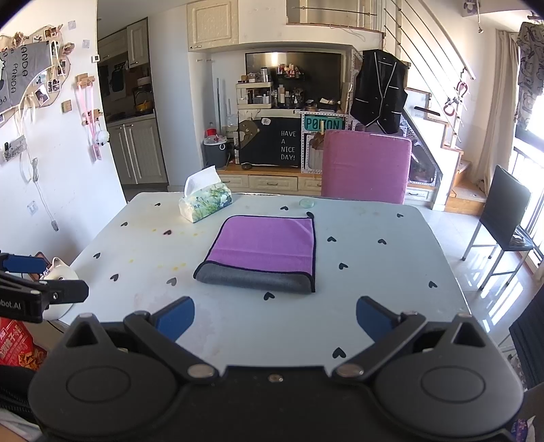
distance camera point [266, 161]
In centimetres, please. About 238.7 cm.
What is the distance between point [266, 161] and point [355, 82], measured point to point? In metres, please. About 1.131 m.
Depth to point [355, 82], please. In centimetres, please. About 171.0 cm.
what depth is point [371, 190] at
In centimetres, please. About 202.6 cm.
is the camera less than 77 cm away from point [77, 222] No.
